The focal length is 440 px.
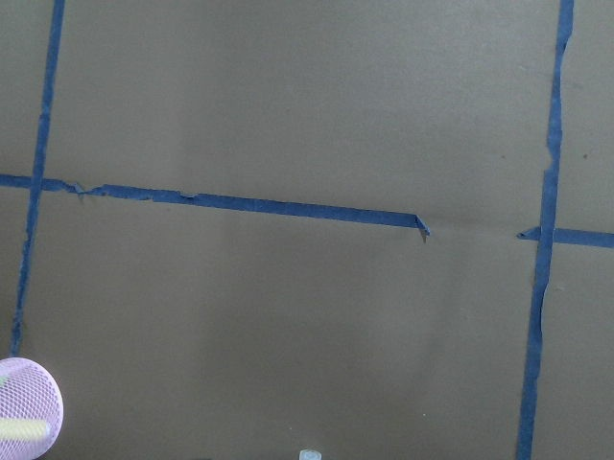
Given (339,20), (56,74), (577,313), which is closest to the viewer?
(577,313)

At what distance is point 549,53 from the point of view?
0.318 meters

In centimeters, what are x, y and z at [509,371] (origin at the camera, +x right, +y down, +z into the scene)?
(14.1, 10.0, 31.1)

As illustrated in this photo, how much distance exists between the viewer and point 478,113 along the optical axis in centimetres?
32.2

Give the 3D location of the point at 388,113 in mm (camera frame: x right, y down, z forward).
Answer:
(60, -86, 331)

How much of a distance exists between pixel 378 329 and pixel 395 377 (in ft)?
0.118

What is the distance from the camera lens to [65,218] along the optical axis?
14.14 inches

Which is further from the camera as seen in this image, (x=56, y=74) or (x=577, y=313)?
(x=56, y=74)

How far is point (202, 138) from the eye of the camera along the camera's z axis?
348mm

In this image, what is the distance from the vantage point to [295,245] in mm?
335

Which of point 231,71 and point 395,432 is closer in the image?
point 395,432

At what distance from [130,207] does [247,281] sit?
0.111 m

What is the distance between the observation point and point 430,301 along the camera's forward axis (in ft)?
1.051

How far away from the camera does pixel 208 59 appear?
35.1 centimetres

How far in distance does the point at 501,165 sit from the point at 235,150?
0.197 meters

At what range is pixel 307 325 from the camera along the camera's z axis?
331 mm

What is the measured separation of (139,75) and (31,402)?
0.876 feet

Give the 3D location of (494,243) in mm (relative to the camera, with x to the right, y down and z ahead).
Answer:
(133, 11, 316)

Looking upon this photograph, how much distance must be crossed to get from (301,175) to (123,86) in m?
0.164

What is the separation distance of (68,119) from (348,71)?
0.757 ft

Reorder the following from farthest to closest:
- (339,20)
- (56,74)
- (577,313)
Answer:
1. (56,74)
2. (339,20)
3. (577,313)

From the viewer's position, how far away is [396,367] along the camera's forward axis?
321 millimetres

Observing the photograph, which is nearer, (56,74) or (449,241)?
(449,241)
